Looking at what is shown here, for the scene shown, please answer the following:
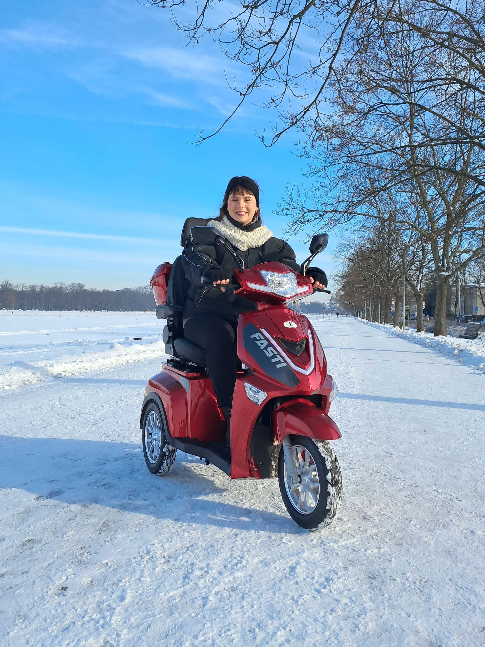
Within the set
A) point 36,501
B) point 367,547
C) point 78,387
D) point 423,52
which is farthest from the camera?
point 423,52

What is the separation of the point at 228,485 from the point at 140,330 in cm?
2785

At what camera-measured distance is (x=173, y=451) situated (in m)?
3.68

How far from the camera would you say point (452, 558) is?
254 cm

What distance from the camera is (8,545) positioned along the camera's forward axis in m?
2.68

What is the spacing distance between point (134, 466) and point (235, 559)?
1750 millimetres

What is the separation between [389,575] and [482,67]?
45.3ft

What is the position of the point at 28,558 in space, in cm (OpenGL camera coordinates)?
(-101, -111, -255)

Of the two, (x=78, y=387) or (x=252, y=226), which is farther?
(x=78, y=387)

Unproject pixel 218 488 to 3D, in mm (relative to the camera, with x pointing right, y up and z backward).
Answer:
(-158, -1087, -3528)

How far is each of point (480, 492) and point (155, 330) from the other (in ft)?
93.7

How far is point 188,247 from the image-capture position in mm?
3665

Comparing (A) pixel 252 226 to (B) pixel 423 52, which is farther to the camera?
(B) pixel 423 52

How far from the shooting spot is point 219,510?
3139 mm

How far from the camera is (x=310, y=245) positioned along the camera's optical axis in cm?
327

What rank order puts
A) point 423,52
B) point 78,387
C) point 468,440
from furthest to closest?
point 423,52 > point 78,387 > point 468,440

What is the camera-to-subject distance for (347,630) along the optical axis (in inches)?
77.7

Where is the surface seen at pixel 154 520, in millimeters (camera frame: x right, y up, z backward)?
(-491, -1097, -3002)

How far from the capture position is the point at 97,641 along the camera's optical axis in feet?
6.29

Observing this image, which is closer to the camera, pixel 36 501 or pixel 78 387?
pixel 36 501

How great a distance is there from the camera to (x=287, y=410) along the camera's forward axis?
2903 millimetres

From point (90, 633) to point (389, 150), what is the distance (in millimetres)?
12001

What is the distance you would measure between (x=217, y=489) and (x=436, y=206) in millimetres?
23046
